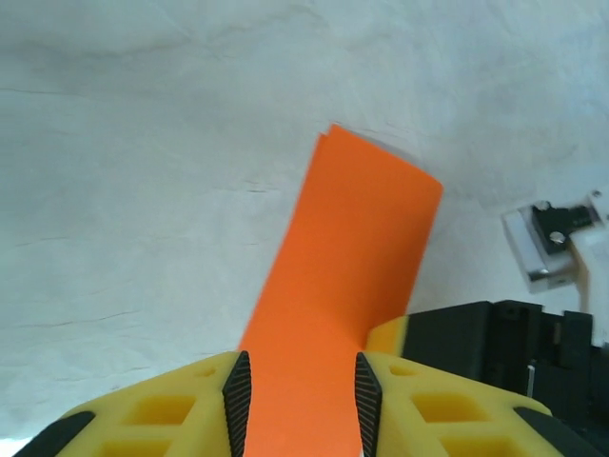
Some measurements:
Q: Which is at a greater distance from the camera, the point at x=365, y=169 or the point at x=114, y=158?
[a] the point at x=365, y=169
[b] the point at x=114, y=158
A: a
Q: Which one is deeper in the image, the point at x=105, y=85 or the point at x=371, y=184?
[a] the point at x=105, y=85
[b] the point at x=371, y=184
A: b
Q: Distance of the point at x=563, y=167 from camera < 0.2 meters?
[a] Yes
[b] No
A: b
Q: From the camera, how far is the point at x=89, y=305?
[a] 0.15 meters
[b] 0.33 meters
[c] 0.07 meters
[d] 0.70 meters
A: a
